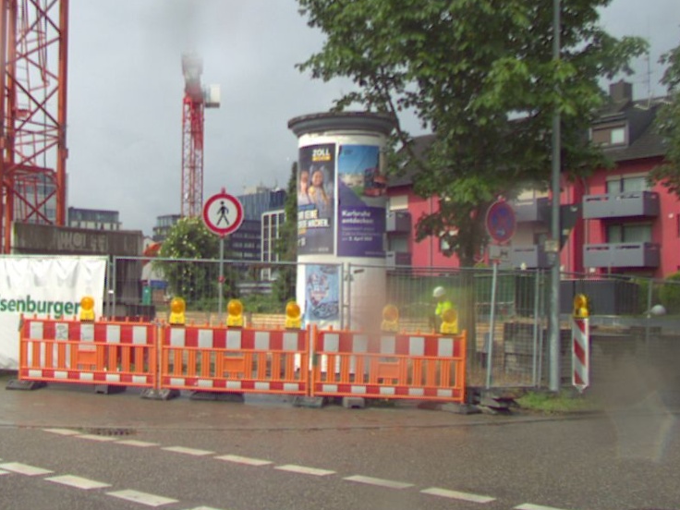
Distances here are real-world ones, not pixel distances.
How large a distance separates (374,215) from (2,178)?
29.7ft

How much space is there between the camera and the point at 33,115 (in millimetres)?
21040

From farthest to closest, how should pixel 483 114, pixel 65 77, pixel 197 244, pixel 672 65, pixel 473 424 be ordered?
pixel 197 244 → pixel 672 65 → pixel 65 77 → pixel 483 114 → pixel 473 424

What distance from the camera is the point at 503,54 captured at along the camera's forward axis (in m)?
14.0

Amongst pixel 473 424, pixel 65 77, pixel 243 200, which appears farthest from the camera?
pixel 65 77

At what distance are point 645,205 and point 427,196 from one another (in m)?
41.6

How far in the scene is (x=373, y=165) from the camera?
1426 cm

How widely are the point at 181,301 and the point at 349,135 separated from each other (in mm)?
45501

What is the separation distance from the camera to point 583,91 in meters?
14.7

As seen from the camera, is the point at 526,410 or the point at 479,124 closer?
the point at 526,410

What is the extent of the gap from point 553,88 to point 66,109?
10837 millimetres

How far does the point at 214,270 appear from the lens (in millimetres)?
57603

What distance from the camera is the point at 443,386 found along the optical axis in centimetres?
1560

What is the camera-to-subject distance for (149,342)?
42.9 ft

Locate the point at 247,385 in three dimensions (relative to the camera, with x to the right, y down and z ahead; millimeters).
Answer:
(-1330, 1807, 13151)

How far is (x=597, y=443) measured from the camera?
50.0 feet

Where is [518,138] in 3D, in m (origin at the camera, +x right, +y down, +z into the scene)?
(2.90, -1.91, 16.52)

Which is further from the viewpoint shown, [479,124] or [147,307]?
[147,307]

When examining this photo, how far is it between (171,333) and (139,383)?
865 mm

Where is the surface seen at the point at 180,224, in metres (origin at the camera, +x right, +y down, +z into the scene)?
(-9.86, -1.84, 56.59)

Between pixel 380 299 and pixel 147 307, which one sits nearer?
pixel 380 299

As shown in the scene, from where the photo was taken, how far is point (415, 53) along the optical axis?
47.1 feet

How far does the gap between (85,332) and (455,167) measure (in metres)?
6.38
